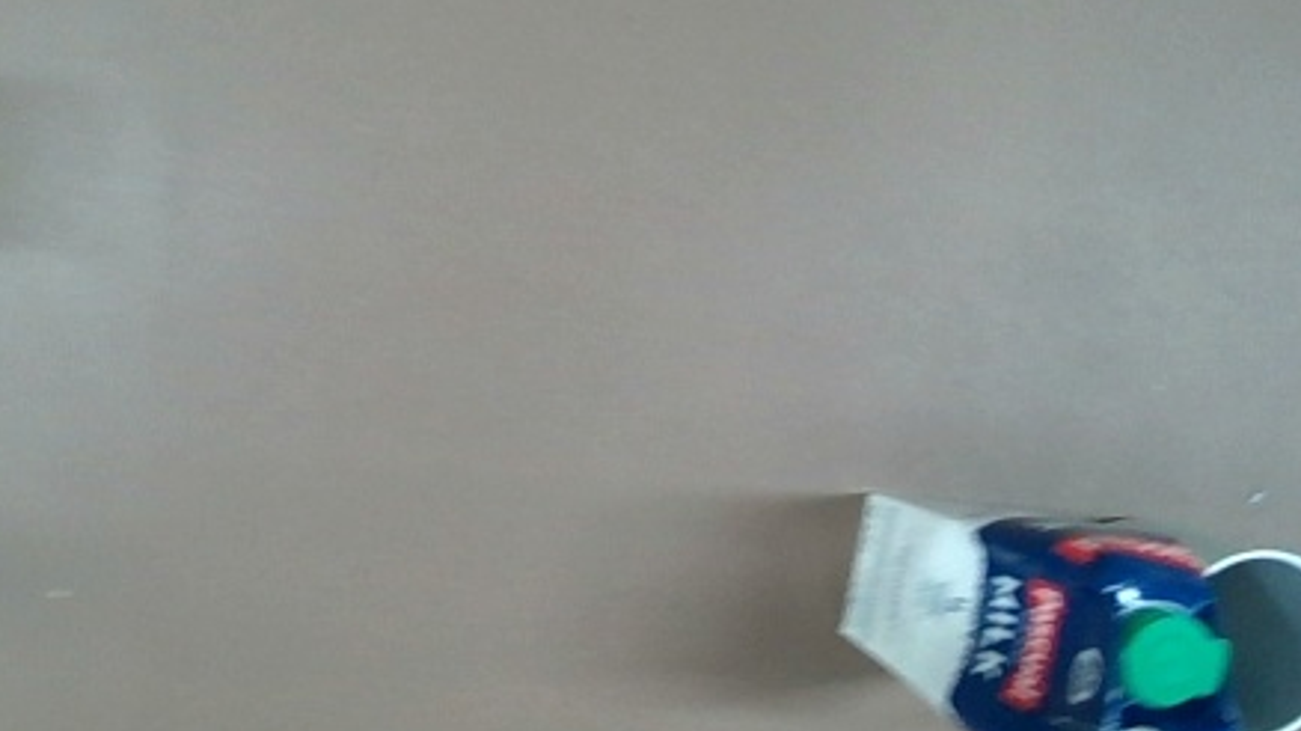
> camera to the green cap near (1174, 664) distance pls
36.8cm
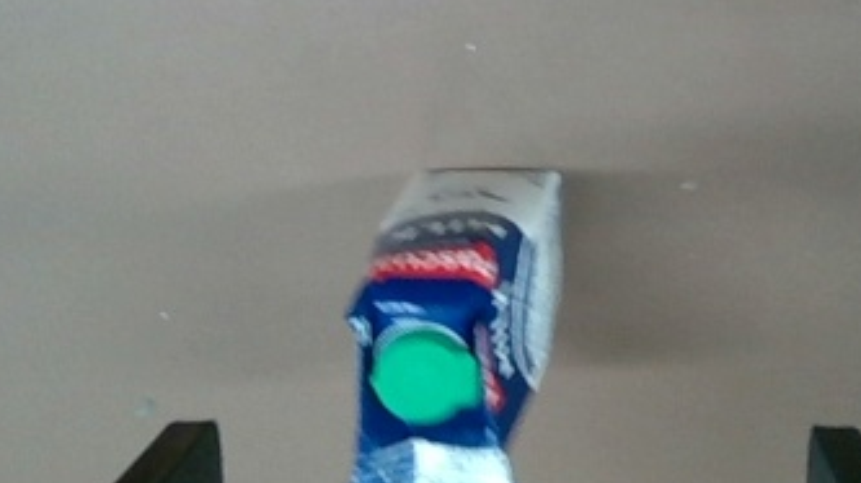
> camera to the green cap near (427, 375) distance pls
34.1cm
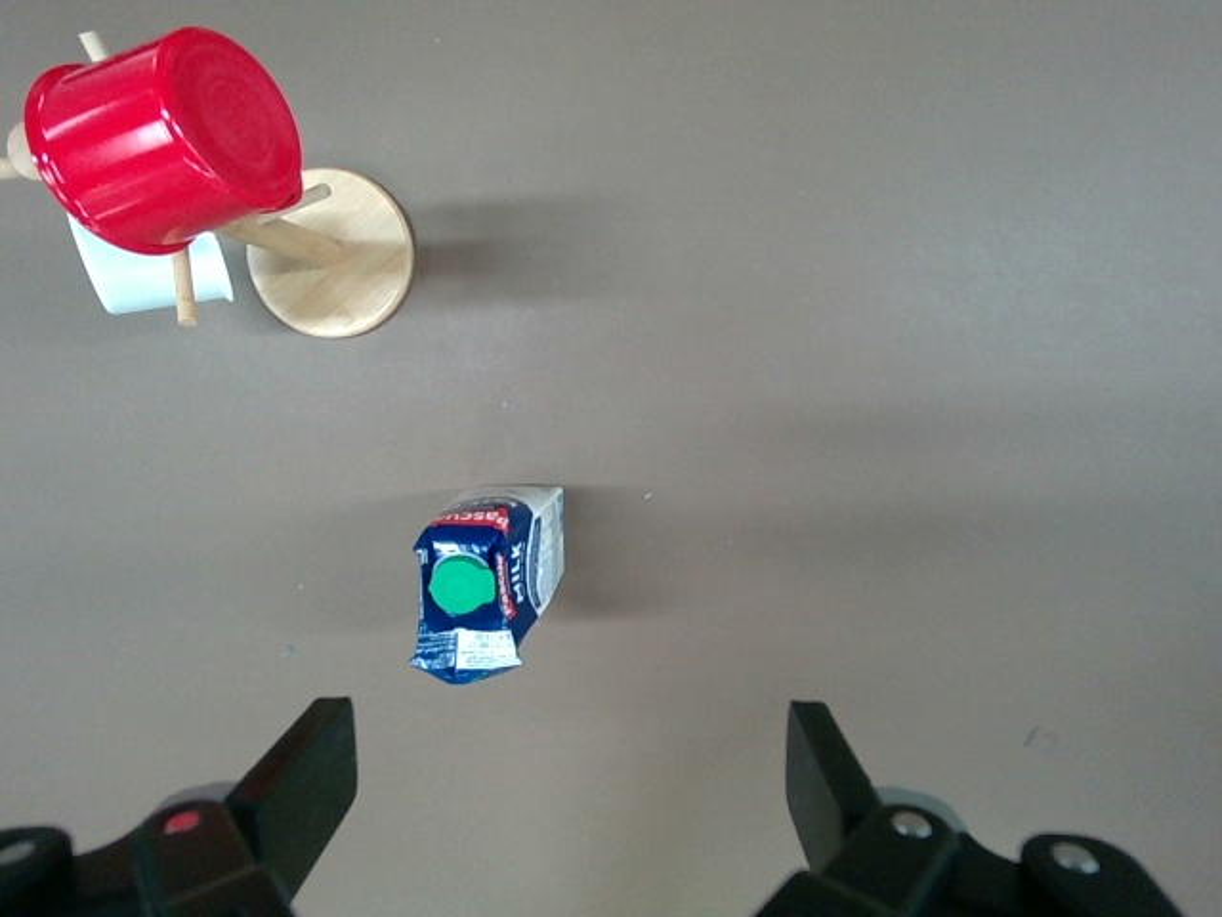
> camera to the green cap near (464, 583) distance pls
40.3cm
